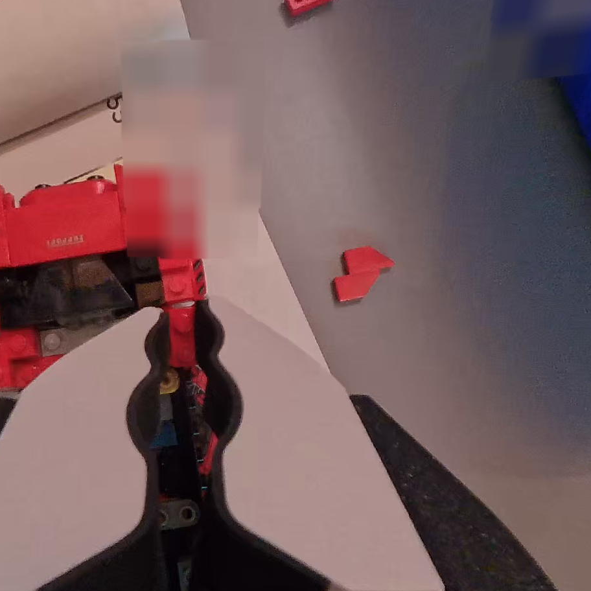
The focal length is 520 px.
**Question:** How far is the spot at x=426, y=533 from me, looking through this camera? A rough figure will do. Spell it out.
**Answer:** seven centimetres

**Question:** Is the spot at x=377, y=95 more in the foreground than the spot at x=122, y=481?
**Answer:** no

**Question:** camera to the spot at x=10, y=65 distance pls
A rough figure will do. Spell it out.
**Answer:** fifteen centimetres

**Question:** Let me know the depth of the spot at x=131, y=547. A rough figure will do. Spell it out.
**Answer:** six centimetres

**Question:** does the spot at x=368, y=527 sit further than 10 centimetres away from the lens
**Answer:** no

